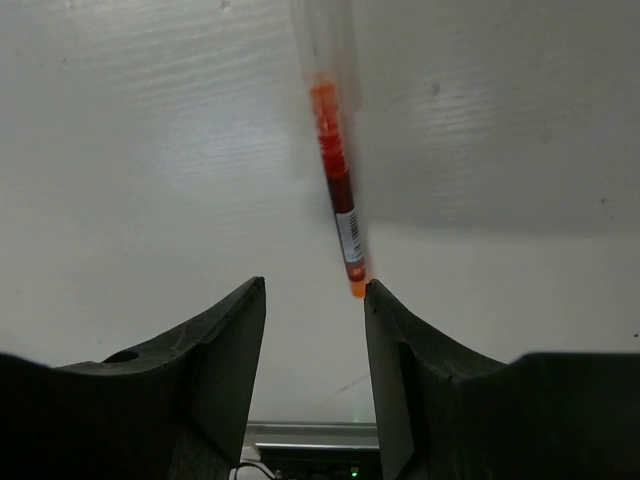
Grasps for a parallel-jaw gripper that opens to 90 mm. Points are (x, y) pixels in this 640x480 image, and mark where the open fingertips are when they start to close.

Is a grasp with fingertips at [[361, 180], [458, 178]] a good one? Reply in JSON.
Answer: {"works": false, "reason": "misses"}

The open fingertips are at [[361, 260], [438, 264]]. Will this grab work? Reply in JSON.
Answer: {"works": false, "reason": "finger_hits_object"}

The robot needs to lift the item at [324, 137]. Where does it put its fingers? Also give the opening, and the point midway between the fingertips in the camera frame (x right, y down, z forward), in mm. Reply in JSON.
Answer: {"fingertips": [[312, 222], [383, 218]], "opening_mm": 32, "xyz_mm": [8, -7, 174]}

